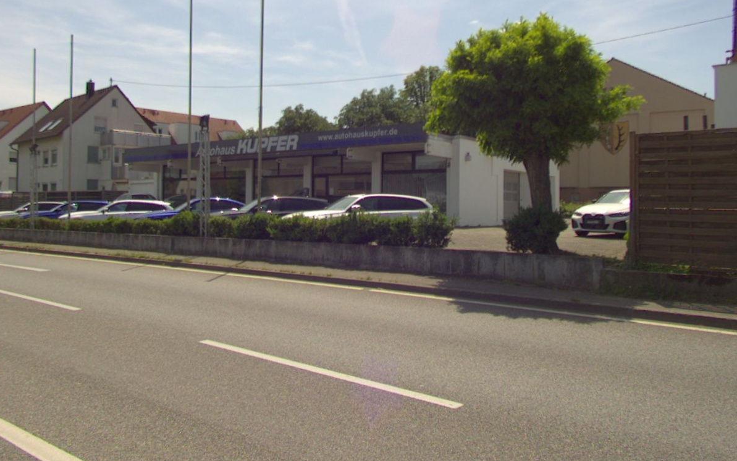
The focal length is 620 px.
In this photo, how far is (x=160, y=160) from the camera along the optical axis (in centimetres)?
3218

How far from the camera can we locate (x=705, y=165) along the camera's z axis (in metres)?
8.29

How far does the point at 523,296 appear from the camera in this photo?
8.55 meters

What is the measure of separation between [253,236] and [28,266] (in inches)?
218

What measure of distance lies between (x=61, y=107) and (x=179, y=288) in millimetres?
56578

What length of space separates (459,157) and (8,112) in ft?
228

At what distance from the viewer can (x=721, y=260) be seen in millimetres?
8251

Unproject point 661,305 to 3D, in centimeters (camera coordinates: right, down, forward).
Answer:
(350, 86, 777)

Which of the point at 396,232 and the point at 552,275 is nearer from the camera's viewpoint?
the point at 552,275

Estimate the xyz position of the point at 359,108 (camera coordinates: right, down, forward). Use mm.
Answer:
(-838, -10640, 54914)

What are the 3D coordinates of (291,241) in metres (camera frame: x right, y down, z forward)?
(-1.69, 0.23, 13.44)

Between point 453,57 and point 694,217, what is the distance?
4339mm

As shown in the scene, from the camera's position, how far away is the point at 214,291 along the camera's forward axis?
9887 mm

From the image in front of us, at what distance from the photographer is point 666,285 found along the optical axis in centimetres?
837

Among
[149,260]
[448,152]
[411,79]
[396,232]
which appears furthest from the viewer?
[411,79]

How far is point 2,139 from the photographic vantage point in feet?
213

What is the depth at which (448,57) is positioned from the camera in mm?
11054

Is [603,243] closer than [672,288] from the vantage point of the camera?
No

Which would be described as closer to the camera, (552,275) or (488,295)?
(488,295)

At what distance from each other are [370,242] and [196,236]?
548 cm

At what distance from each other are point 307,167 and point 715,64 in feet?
56.2

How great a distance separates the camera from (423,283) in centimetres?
998

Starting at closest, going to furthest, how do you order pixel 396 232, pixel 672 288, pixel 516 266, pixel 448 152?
pixel 672 288 → pixel 516 266 → pixel 396 232 → pixel 448 152
